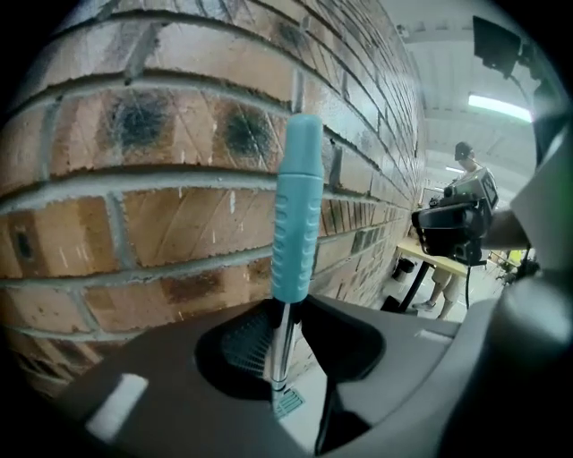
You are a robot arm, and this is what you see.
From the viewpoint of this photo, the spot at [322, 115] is 11 centimetres away.
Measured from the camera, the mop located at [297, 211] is 6 centimetres away.
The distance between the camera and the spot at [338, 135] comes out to 13 centimetres.
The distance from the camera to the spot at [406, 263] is 151 centimetres.
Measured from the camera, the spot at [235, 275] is 11 centimetres away.
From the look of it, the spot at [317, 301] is 9 centimetres from the camera.
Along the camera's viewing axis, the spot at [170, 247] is 7 centimetres out.
